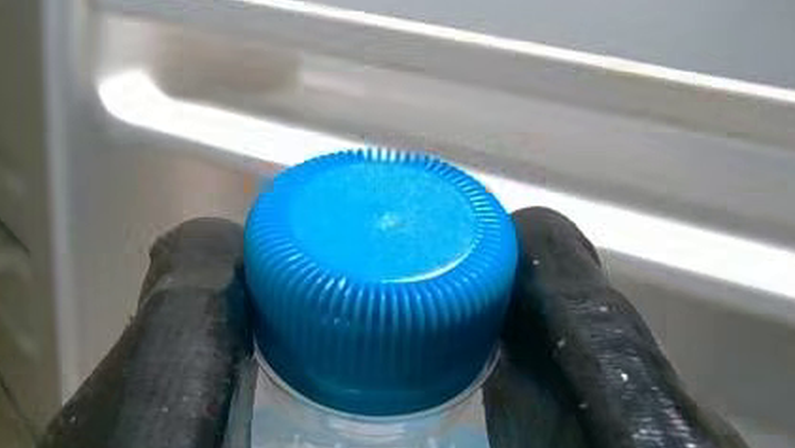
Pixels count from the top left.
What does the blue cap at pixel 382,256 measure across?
It's about 28 millimetres across.

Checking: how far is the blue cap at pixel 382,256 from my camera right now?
I'd estimate 78 millimetres.

